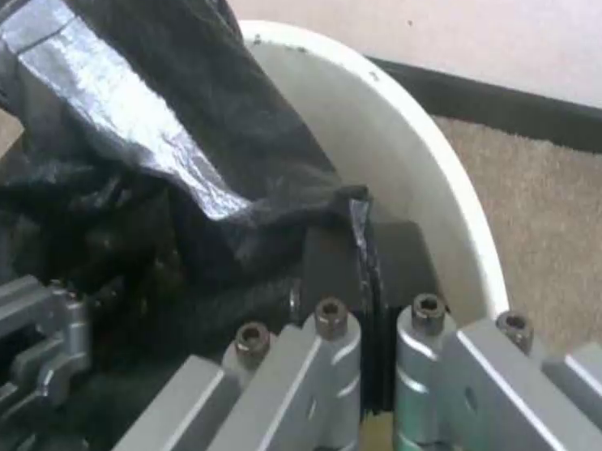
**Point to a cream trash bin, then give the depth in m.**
(385, 143), 0.23 m

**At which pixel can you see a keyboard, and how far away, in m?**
I don't see any keyboard in this image.

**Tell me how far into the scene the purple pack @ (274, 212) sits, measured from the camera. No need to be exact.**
I don't see the purple pack anywhere in the frame.

